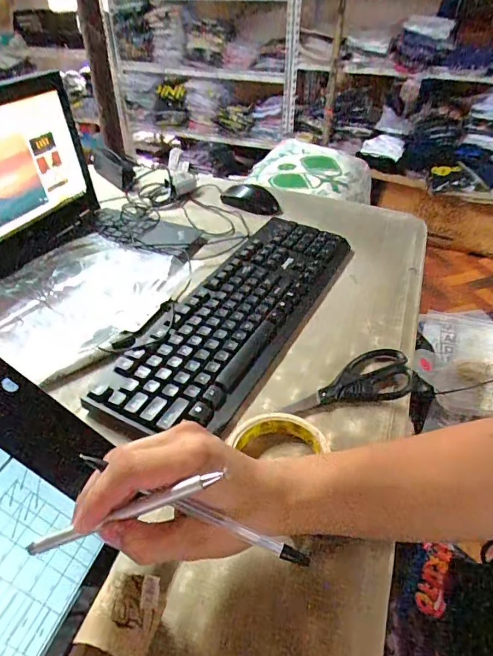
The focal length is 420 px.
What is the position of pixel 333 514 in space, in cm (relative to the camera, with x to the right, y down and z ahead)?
(5.9, 12.6, 28.5)

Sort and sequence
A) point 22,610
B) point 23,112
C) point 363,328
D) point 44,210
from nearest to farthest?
point 22,610
point 363,328
point 23,112
point 44,210

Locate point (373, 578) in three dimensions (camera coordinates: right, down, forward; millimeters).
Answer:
(92, 182, 306)

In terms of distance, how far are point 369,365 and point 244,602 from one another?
271 millimetres

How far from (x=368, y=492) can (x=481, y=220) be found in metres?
2.398

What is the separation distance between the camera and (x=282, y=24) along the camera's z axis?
238.0 cm

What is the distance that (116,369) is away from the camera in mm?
439

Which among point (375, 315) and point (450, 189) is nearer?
point (375, 315)

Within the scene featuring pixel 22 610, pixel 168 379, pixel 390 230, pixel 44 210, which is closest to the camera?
pixel 22 610

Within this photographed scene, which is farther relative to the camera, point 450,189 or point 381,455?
point 450,189

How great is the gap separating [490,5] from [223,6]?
137.0 centimetres

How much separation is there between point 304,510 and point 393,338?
0.983ft

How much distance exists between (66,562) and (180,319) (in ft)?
0.942

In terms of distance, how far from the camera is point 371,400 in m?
0.433

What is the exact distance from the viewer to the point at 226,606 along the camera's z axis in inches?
11.35

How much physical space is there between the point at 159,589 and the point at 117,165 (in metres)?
0.834

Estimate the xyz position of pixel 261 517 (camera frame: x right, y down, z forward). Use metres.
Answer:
(0.009, 0.118, 0.262)

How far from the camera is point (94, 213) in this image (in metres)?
0.747

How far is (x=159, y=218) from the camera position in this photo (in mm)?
741

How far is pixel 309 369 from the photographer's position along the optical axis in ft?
1.563

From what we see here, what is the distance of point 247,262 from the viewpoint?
599mm

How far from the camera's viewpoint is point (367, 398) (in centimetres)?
43.4
